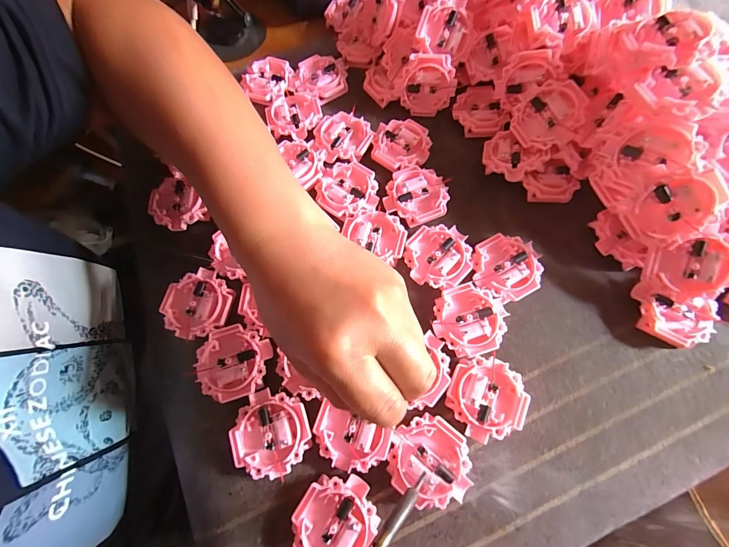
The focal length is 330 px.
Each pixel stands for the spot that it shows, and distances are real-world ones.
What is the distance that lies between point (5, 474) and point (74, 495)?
5.3 cm

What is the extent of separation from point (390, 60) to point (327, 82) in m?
0.06

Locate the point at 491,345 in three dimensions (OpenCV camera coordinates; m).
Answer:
(0.092, 0.052, 0.237)

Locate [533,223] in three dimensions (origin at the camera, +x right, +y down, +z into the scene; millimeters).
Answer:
(147, -44, 284)

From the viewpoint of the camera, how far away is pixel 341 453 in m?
0.22

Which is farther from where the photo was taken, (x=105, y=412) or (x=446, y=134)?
(x=446, y=134)

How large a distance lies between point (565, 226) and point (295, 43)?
1.132 feet

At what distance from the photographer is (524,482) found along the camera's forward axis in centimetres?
22.0

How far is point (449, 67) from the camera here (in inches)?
11.31

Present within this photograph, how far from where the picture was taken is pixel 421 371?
15.9cm

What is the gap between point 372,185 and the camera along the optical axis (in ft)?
0.93

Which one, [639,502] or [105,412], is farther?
[105,412]

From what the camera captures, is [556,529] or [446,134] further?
[446,134]

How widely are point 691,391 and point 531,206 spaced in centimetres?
17.7

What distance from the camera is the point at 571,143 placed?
266 mm

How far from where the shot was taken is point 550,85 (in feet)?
0.86

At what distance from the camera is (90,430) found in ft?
0.78

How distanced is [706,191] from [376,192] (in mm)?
219

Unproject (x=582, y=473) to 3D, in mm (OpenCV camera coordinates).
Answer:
(147, 135, 220)

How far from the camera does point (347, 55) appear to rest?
338mm

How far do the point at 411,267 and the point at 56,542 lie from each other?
0.29m

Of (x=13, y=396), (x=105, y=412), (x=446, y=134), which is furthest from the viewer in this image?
(x=446, y=134)

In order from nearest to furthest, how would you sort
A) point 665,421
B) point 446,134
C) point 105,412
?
1. point 665,421
2. point 105,412
3. point 446,134
